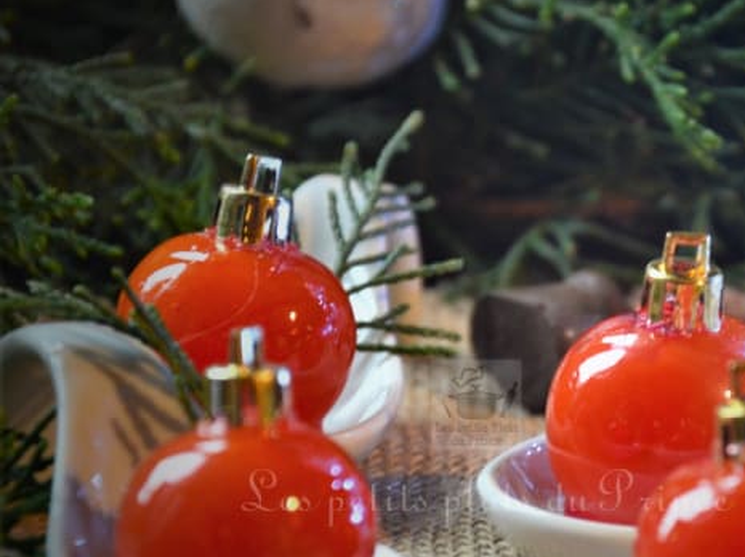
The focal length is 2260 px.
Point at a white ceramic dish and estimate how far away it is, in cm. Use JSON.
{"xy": [374, 303], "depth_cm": 32.7}
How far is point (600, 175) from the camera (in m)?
0.443
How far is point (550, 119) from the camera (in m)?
0.444
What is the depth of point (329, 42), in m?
0.371
